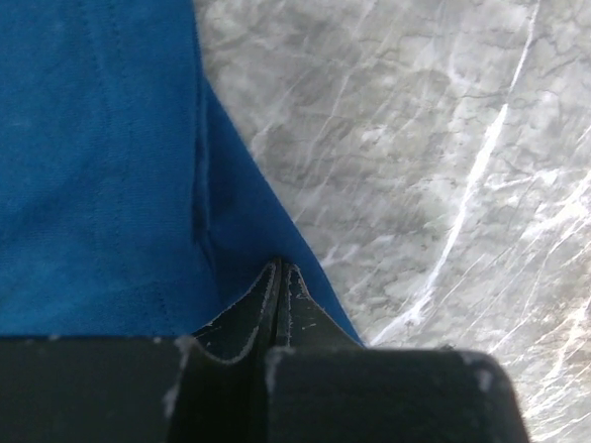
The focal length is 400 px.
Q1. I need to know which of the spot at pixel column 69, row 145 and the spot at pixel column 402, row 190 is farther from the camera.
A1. the spot at pixel column 402, row 190

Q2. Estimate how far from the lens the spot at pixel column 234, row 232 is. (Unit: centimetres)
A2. about 14.0 cm

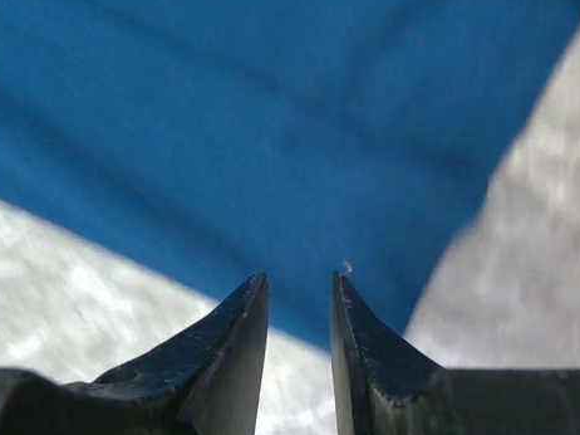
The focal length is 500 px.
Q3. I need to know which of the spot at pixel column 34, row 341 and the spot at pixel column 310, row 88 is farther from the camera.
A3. the spot at pixel column 34, row 341

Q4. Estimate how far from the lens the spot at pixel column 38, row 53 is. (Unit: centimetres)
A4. about 20.0 cm

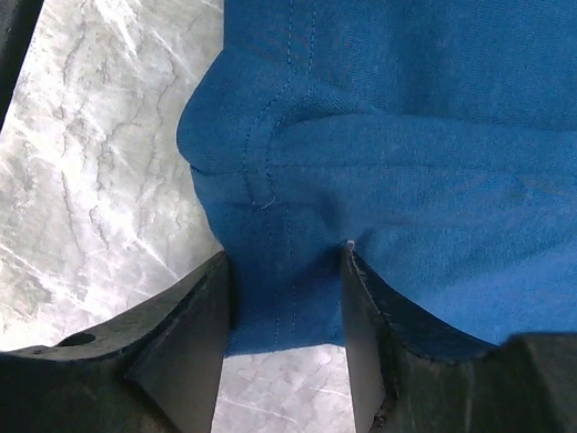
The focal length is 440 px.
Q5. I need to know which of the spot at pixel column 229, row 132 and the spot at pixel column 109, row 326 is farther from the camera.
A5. the spot at pixel column 229, row 132

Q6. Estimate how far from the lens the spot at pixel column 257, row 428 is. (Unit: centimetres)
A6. about 18.4 cm

